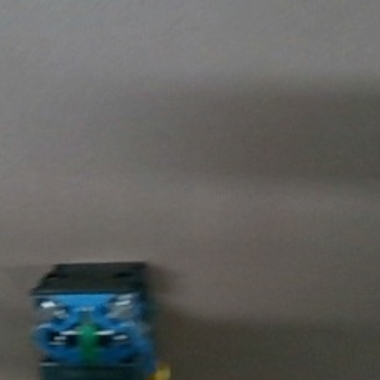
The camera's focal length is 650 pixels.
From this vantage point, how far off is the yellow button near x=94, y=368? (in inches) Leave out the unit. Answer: 7.6
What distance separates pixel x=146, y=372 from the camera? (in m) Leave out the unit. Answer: 0.198
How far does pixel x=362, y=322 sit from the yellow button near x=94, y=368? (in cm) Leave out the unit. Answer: 8.8
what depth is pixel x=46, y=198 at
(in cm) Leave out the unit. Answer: 21.2
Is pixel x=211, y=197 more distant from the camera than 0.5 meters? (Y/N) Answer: N.
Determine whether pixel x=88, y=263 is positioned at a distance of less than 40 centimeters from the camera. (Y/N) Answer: Y.
